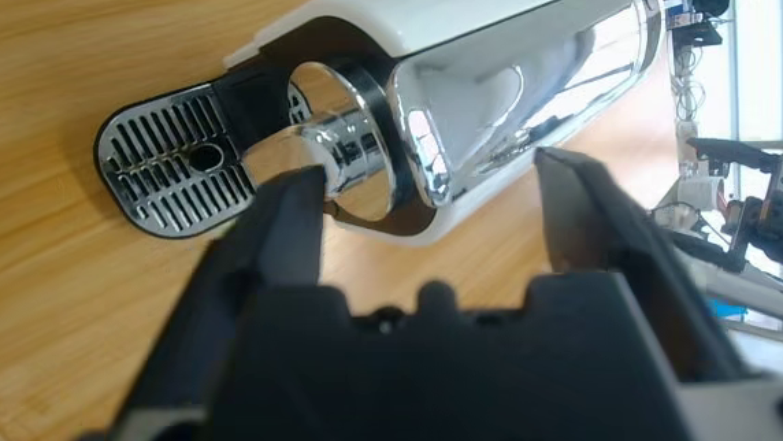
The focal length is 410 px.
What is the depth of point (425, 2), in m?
0.134
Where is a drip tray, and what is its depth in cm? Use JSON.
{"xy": [171, 169], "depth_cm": 24.3}
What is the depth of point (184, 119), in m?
0.245
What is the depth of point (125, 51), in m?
0.243
